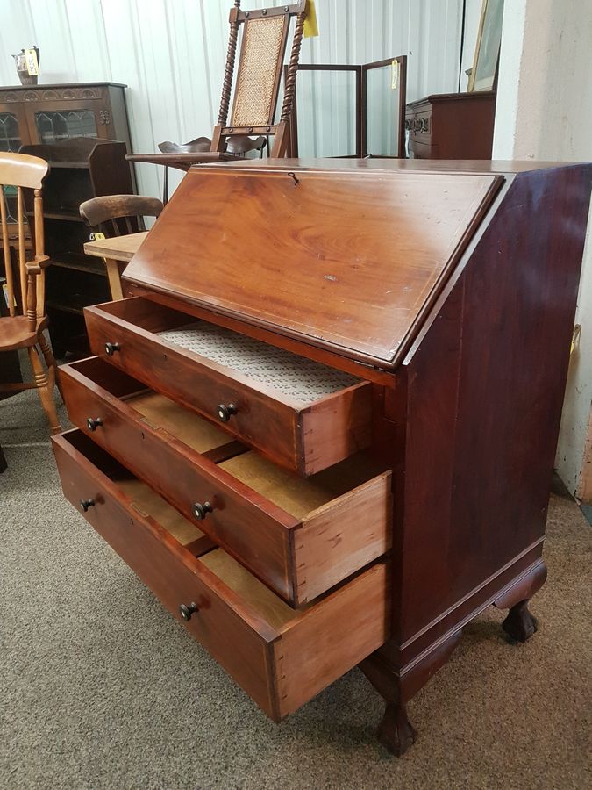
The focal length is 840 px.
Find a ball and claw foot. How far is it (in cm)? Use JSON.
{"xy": [396, 730], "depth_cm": 179.5}
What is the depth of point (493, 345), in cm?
159.2
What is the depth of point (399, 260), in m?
1.54
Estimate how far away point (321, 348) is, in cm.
157.0
